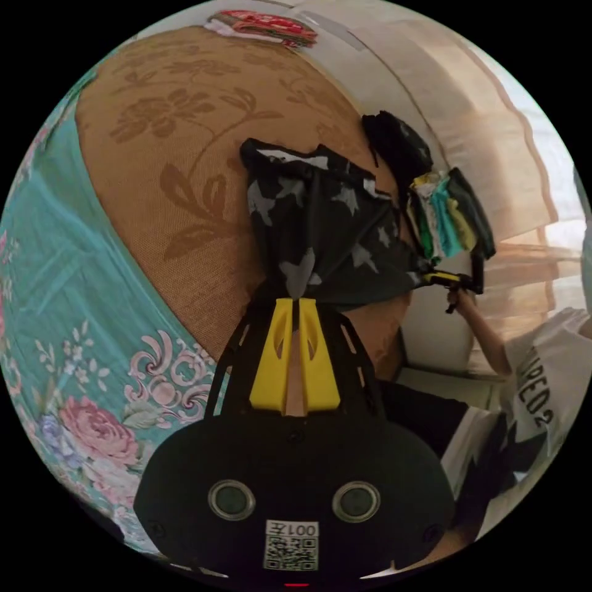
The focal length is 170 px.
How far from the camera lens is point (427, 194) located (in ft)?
1.439

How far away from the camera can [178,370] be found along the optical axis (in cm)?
15.9

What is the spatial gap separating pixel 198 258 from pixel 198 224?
0.137 ft

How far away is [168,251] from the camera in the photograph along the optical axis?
15.5cm

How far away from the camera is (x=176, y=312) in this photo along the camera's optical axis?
6.37 inches

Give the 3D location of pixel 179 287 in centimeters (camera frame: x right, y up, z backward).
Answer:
(-13.0, 1.6, -16.4)

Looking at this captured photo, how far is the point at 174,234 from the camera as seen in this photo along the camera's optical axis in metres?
0.158

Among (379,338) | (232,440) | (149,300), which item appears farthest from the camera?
(379,338)

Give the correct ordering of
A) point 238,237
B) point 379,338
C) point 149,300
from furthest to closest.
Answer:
1. point 379,338
2. point 238,237
3. point 149,300

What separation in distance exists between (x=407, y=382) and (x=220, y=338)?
6.397 ft

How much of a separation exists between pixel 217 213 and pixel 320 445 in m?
0.235

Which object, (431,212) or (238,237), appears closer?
(238,237)

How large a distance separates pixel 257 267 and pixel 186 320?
107 millimetres

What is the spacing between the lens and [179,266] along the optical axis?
0.163 metres

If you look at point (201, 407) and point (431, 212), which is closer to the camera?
point (201, 407)

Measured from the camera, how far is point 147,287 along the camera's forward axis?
14.3 cm

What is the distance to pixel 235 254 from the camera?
0.201m

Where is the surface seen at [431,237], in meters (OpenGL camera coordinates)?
(0.504, 0.245, -0.514)

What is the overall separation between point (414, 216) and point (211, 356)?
29.04 inches

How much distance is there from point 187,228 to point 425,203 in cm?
70.3

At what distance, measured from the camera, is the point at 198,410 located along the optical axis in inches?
6.53

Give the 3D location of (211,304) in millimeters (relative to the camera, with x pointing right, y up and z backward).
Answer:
(-99, -2, -185)
